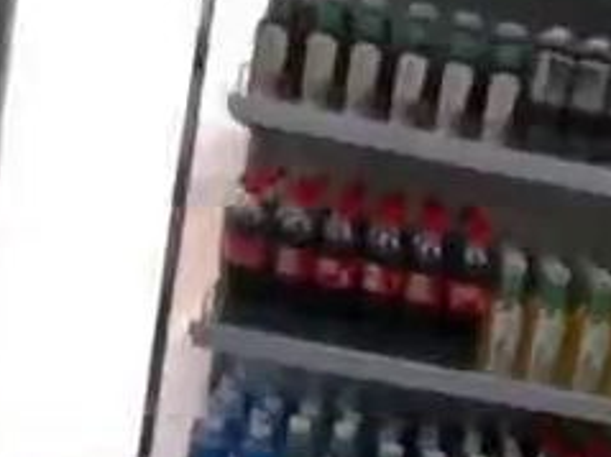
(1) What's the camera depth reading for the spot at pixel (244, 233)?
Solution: 1.36 metres
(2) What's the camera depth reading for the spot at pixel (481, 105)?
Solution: 1.35 metres
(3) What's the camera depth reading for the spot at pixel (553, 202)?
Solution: 1.63 metres
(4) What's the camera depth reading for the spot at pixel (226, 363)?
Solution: 1.64 metres
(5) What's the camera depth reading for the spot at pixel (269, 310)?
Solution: 1.39 metres
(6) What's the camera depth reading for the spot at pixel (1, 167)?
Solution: 2.06 metres
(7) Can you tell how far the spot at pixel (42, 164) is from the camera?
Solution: 2.05 metres
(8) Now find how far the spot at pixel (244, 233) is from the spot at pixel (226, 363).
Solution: 0.37 metres
